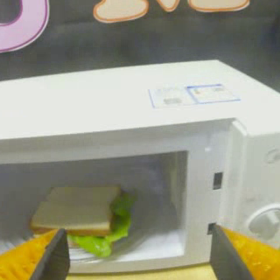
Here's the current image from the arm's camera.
Looking at this photo, is the sandwich near 81,213 or the white microwave near 117,131 farther from where the picture was taken? Format: JSON
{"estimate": "sandwich"}
Distance of the spot at pixel 157,49 from the lens? Give it in inches. Round it. Format: JSON
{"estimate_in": 24}
Distance from camera to the spot at pixel 73,211 minus distance to the spot at pixel 111,107: what is it? Give it in inches. Round it. Format: JSON
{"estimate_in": 3}
Relative to the camera, is the spot at pixel 178,143 nearer than the spot at pixel 120,66? Format: JSON
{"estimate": true}
Does the camera see the spot at pixel 79,143 from a shorter distance than the spot at pixel 155,56? Format: JSON
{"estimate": true}
